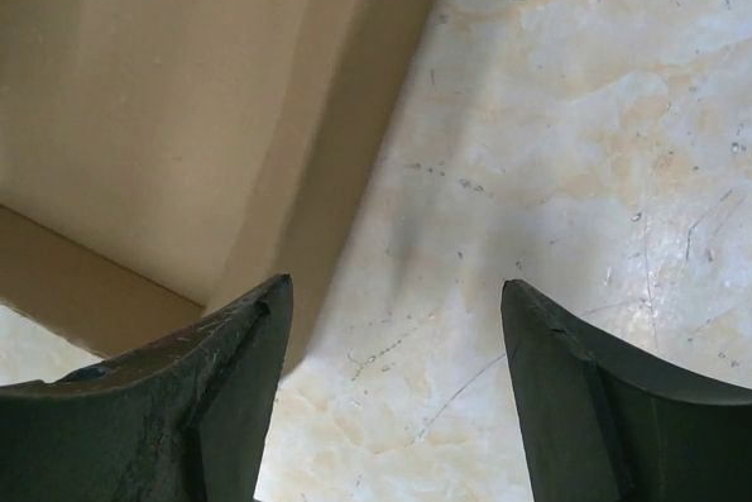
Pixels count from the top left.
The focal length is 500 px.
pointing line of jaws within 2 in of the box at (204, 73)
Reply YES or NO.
NO
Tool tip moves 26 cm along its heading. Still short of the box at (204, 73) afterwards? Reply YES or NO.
NO
